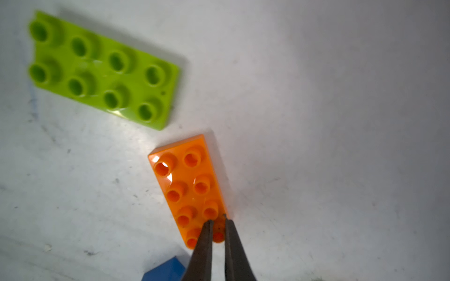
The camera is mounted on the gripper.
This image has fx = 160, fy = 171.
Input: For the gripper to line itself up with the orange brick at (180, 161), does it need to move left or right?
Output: left
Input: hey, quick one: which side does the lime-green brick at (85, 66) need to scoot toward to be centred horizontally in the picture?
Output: right
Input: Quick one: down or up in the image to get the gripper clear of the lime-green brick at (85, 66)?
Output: down
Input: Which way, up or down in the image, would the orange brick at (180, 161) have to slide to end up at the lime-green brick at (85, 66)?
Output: up
